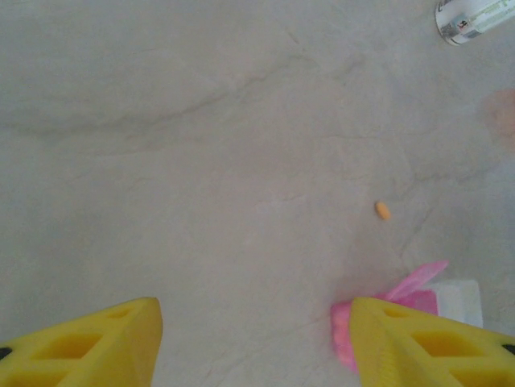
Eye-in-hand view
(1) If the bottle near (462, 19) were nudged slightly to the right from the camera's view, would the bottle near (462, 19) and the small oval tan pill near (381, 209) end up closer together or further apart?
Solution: further apart
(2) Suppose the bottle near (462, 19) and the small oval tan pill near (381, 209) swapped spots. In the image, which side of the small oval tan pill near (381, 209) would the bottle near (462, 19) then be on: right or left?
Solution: left
